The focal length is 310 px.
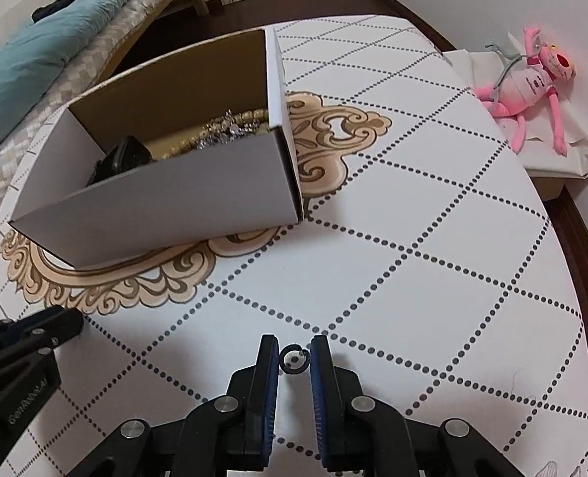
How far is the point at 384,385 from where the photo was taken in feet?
0.411

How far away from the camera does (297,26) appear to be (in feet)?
1.027

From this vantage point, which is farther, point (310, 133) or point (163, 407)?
point (310, 133)

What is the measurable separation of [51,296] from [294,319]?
19.3 cm

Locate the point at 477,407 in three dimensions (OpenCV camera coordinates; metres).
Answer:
(0.089, 0.079, 0.110)

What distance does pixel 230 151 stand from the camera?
0.120 meters

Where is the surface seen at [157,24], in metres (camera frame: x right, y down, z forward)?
(-0.993, -1.624, 1.699)

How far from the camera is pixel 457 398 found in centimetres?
11.5

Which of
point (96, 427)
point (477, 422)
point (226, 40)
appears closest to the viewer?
point (477, 422)

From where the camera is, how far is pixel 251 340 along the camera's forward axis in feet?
0.478

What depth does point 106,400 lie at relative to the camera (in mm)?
138

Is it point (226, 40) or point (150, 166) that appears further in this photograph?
point (226, 40)

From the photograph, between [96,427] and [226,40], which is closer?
[96,427]

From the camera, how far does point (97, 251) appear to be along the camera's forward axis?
17.1 cm

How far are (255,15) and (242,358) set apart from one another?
1893mm

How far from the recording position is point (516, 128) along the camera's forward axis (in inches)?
20.33

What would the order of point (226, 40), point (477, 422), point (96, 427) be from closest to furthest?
point (477, 422), point (96, 427), point (226, 40)

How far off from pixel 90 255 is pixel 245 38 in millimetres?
180

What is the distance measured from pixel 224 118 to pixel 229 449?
0.737ft

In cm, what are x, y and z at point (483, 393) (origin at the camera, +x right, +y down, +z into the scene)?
(9.3, 7.2, 11.3)

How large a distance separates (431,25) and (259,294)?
1.392m

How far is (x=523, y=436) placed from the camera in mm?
96

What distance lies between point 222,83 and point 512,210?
0.712 feet
